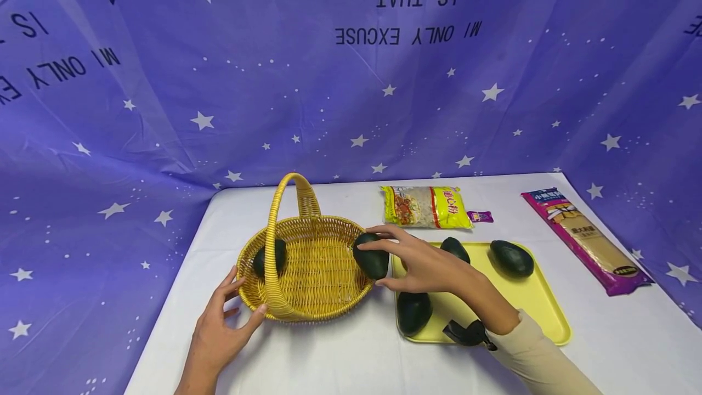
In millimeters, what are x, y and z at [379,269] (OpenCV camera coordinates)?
(46, 132, 427)

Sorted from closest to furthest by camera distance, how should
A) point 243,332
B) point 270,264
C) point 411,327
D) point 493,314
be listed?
point 270,264
point 493,314
point 243,332
point 411,327

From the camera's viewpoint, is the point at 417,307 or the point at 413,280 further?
the point at 417,307

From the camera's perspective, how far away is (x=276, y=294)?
1.030 feet

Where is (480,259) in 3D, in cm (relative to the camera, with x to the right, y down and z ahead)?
(28.4, 15.2, 57.0)

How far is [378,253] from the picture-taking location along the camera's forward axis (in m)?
0.427

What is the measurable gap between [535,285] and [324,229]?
1.481ft

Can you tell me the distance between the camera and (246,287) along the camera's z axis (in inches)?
18.37

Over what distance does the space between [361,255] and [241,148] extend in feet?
1.350

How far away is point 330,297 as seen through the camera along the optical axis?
509 mm

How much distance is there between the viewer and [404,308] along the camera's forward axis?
1.500 feet

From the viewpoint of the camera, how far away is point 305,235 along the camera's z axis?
1.949 feet

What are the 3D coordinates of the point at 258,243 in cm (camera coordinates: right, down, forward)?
(-19.7, 10.6, 53.9)

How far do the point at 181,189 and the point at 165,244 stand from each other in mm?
143

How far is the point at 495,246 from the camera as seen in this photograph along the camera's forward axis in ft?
1.765

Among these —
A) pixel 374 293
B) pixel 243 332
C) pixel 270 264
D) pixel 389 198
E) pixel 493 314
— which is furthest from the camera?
pixel 389 198

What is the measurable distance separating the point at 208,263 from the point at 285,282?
18.5cm

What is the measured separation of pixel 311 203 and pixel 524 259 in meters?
0.439

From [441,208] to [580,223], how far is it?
31.9cm

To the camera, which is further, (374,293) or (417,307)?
(374,293)

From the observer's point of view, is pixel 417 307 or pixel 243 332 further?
pixel 417 307

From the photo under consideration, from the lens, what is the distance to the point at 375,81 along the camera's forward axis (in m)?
0.497

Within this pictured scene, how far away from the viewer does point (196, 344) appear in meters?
0.380
